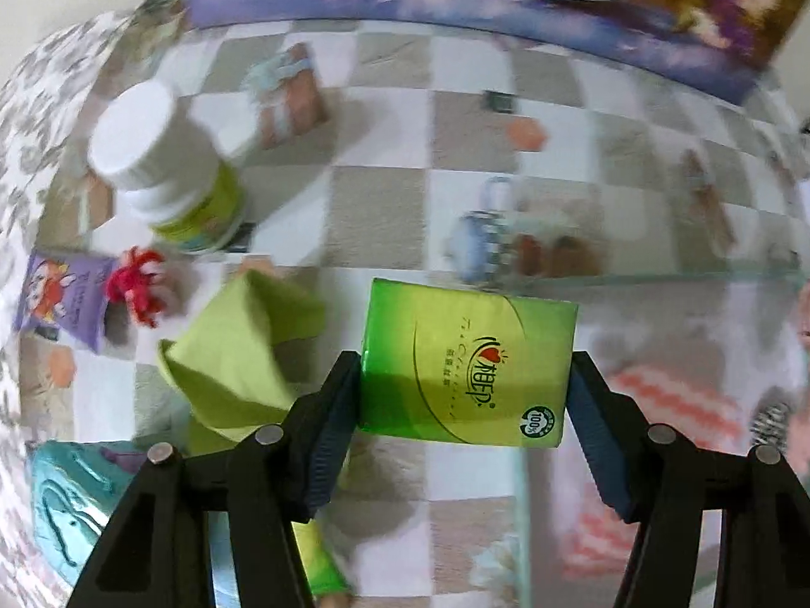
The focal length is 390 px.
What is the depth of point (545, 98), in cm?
28.2
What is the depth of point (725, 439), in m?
0.164
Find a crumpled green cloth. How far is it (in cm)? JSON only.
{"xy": [242, 356], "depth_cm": 16.0}
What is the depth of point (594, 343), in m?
0.227
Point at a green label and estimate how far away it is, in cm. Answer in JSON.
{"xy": [205, 213], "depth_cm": 16.7}
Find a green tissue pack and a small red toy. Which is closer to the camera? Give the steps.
Green tissue pack: pixel (467, 366), depth ≈ 10.7 cm
Small red toy: pixel (137, 287), depth ≈ 16.5 cm
Comparison: 10.7 < 16.5
Answer: green tissue pack
